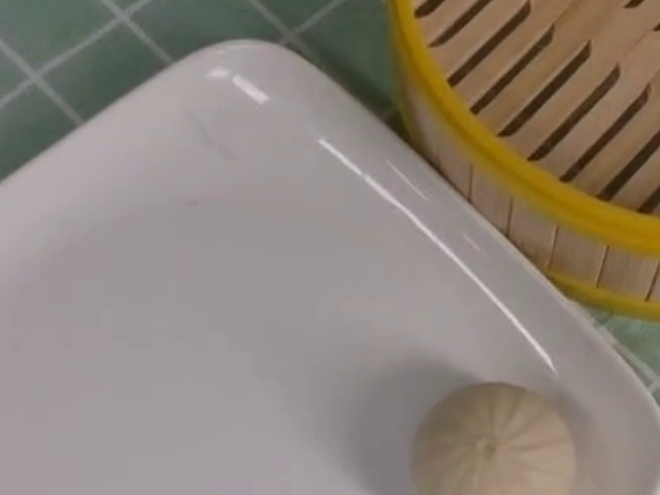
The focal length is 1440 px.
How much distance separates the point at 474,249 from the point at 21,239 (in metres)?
0.158

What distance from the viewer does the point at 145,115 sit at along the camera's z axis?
539mm

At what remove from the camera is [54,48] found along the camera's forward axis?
1.878 ft

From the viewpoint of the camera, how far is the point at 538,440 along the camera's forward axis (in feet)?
1.485

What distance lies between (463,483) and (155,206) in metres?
0.162

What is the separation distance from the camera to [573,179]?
51.0 centimetres

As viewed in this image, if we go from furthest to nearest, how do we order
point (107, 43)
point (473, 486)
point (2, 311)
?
point (107, 43) → point (2, 311) → point (473, 486)

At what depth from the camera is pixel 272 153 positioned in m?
0.542

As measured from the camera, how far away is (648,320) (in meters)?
0.512

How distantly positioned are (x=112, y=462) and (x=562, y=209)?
172mm

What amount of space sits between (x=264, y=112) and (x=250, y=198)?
0.033 meters

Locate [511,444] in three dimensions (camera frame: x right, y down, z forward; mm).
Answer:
(56, 62, 449)

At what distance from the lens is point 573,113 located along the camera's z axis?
52.0cm

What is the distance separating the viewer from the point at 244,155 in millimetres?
542

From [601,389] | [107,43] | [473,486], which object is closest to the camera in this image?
[473,486]

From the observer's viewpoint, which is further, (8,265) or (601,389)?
(8,265)

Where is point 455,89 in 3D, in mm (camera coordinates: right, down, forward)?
(45, -57, 525)

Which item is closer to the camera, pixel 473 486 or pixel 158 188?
pixel 473 486

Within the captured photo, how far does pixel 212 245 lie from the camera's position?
1.737 feet

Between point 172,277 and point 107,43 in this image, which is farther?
point 107,43

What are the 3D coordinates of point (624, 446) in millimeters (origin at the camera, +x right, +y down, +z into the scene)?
(97, 66, 471)

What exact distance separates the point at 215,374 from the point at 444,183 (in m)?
0.104

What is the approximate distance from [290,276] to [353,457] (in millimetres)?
71
